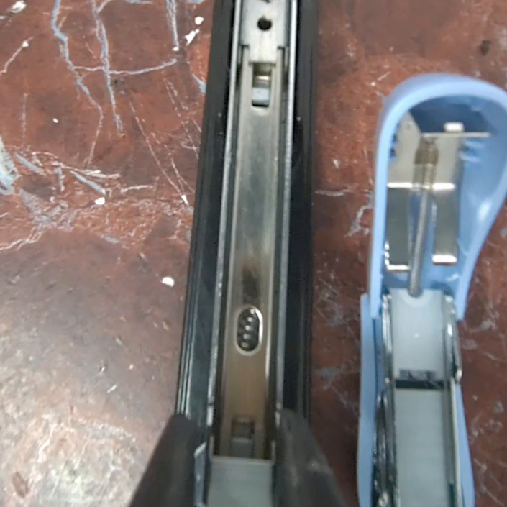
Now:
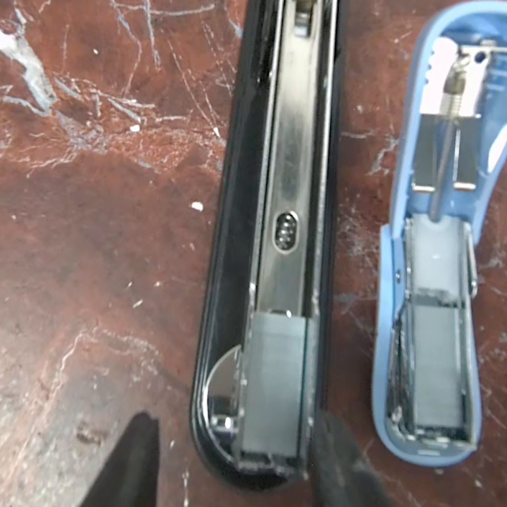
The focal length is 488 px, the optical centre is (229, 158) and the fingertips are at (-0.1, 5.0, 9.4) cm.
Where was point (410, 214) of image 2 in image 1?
[387, 291]
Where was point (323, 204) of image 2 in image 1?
[286, 296]
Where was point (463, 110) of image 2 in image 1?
[438, 180]
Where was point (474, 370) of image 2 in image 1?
[465, 452]
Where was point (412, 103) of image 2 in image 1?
[380, 177]
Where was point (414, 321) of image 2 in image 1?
[395, 407]
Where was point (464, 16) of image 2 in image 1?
[423, 101]
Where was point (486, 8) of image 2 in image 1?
[446, 90]
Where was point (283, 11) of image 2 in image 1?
[237, 79]
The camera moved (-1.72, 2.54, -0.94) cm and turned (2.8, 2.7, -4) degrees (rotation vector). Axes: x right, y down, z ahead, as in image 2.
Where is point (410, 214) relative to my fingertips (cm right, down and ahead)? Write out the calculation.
Match in image 1: (387, 291)
Lens distortion: small
Corrected for the turn = (387, 291) rotated by (-2.8, -2.7, 4) degrees = (354, 325)
Shift in y = 325 - 214 = 111 px
Pixels from centre = 325 - 158 = 167 px
Depth = (focal length × move down - pixels from centre × move ahead) / shift = (488 × 2.54 - 167 × (-0.94)) / 111 = (1239.52 - (-156.98)) / 111 = 1396.5 / 111 = 12.6 cm
Right of the camera = (x - centre x) × depth / focal length = (410 - 229) × 12.6 / 488 = 4.7 cm
Down from the camera = (y - centre y) × depth / focal length = (214 - 158) × 12.6 / 488 = 1.4 cm
From the fingertips = (right, down, depth) - fingertips = (4.7, 1.4, 12.6) - (-0.1, 5.0, 9.4) = (4.8, -3.6, 3.2) cm
Is that point where the fingertips would close? no
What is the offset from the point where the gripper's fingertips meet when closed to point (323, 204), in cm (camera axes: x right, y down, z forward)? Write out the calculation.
Match in image 1: (286, 296)
Lens distortion: small
Corrected for the turn = (286, 296) rotated by (-2.8, -2.7, 4) degrees = (253, 324)
Shift in y = 324 - 204 = 120 px
Pixels from centre = 324 - 158 = 166 px
Depth = (focal length × move down - pixels from centre × move ahead) / shift = (488 × 2.54 - 166 × (-0.94)) / 120 = (1239.52 - (-156.04)) / 120 = 1395.56 / 120 = 11.6 cm
Right of the camera = (x - centre x) × depth / focal length = (323 - 229) × 11.6 / 488 = 2.2 cm
Down from the camera = (y - centre y) × depth / focal length = (204 - 158) × 11.6 / 488 = 1.1 cm
From the fingertips = (right, down, depth) - fingertips = (2.2, 1.1, 11.6) - (-0.1, 5.0, 9.4) = (2.3, -3.9, 2.2) cm
Is that point where the fingertips would close? no
